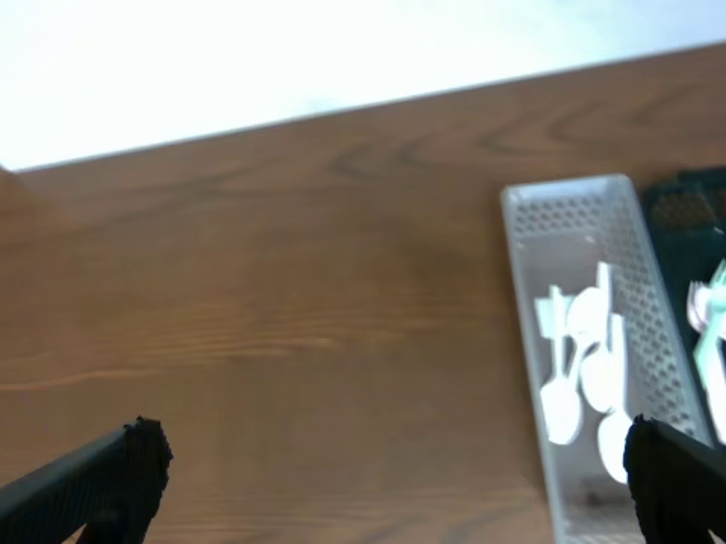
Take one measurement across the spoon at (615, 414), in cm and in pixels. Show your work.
True size ≈ 15.4 cm
Opposite edges: (611, 474), (623, 322)
Apparent size = sqrt((623 - 611)^2 + (474 - 322)^2) = 152 px
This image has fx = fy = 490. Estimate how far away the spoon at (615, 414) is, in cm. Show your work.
Distance = focal length * true size / apparent size = 490 * 15.4 / 152 = 49.6 cm
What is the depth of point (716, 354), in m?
0.480
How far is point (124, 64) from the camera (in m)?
0.624
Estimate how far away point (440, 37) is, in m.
0.629
